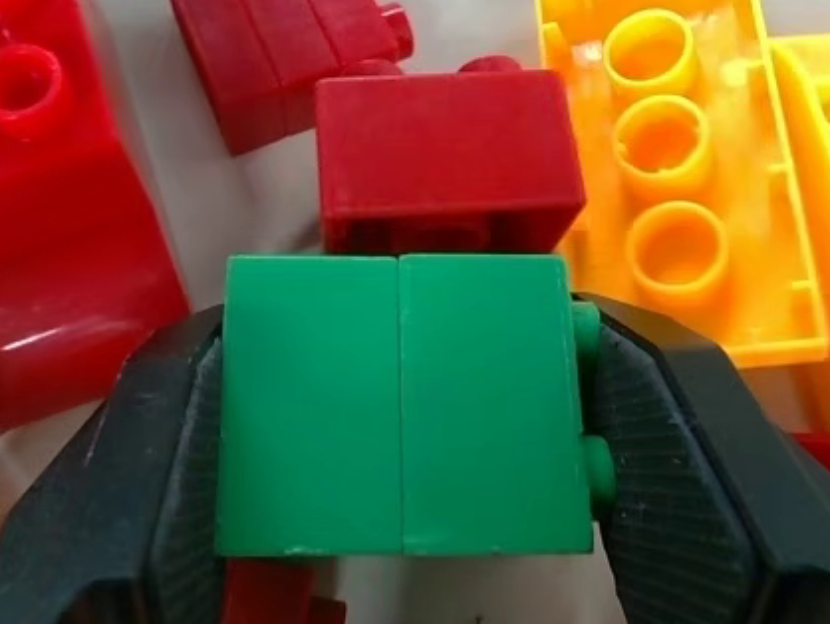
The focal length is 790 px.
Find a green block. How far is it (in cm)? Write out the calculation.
Location: (310, 410)
Edge pixels: (308, 257), (308, 553)
Size in pixels = 553 - 257 = 296 px
Actual size ≈ 3.1 cm
Distance = focal length * actual size / size in pixels = 790 * 3.1 / 296 = 8.3 cm
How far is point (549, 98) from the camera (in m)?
0.096
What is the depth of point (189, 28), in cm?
11.6
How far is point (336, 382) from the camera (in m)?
0.082
